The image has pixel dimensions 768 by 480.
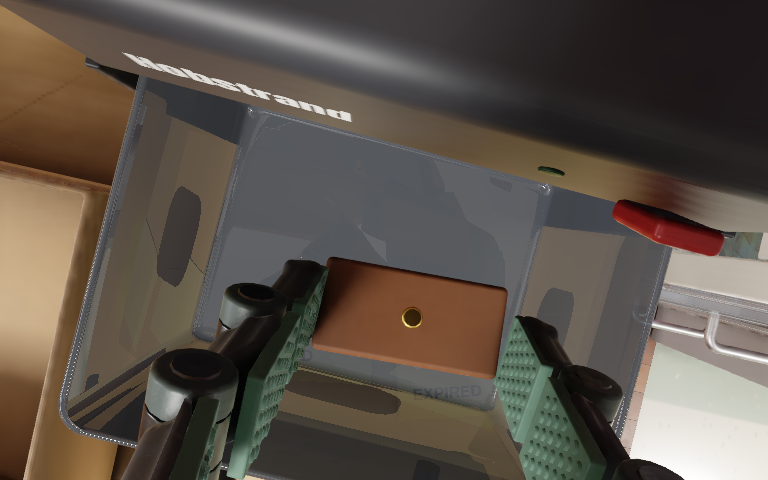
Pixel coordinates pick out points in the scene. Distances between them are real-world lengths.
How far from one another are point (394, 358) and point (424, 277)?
1.08 inches

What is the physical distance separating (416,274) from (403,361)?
2.8cm

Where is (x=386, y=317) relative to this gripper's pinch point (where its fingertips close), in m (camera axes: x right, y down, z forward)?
(-0.007, -0.008, 0.020)

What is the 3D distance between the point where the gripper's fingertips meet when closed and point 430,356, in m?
0.021

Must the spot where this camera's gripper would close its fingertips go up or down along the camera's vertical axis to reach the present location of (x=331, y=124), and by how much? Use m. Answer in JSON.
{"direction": "up", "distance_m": 0.064}

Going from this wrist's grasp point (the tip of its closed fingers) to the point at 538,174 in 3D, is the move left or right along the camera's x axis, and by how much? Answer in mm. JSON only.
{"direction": "right", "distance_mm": 32}

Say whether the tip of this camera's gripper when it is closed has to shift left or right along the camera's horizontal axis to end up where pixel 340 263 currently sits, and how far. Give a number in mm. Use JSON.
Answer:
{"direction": "left", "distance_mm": 22}

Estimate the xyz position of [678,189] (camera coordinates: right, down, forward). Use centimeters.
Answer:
(6.2, -1.1, 12.4)

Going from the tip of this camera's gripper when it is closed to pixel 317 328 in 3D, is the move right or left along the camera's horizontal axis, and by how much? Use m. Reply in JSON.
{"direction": "left", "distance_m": 0.029}

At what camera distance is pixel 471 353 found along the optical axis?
0.614 feet

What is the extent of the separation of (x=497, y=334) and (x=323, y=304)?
5.6cm

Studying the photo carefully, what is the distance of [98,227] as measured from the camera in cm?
25.3

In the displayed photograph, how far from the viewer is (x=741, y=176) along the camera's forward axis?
110 mm

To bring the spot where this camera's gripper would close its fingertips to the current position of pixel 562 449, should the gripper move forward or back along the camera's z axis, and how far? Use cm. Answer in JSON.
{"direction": "back", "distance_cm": 4.0}

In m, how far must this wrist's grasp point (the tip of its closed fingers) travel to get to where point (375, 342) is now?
0.022

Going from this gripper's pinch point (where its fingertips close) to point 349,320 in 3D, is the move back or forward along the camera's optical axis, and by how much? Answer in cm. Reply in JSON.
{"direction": "forward", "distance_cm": 1.9}

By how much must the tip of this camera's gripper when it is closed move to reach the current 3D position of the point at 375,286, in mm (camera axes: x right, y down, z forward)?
(-11, -17, 21)

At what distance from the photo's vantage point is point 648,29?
0.343ft

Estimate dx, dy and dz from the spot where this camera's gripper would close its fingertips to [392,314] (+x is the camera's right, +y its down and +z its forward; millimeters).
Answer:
(-5, -9, 20)

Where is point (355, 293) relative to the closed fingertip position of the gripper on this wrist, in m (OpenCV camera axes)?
(-0.017, -0.015, 0.020)
